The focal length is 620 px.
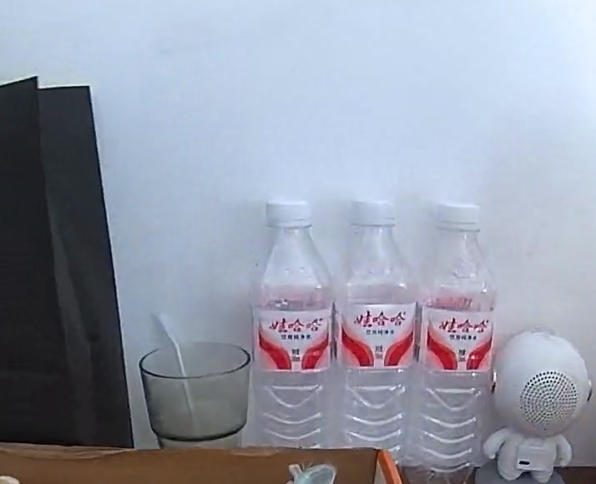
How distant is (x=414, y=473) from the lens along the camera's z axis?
0.472 meters

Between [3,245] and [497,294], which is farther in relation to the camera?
[497,294]

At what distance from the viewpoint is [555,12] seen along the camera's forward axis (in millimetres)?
459

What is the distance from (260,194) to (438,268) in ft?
0.481

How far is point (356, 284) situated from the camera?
1.465ft

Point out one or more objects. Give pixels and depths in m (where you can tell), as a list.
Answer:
- smoky glass (196, 392)
- white round-headed figurine (538, 417): 0.437 m

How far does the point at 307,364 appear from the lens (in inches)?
17.68

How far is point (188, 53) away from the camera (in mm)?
470

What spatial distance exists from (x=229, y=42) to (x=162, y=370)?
265 millimetres

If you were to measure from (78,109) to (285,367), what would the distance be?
24.3 cm

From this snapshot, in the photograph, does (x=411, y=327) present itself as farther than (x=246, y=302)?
No

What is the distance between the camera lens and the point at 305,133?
1.569 ft

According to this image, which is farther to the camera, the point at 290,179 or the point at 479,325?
the point at 290,179

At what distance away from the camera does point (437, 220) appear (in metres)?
0.462

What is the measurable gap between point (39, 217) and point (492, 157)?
337 mm

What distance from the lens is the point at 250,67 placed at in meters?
0.472

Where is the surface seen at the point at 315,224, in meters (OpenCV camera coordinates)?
(0.013, -0.014, 0.474)

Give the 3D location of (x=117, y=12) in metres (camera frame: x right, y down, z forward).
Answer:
(-0.133, -0.192, 0.465)
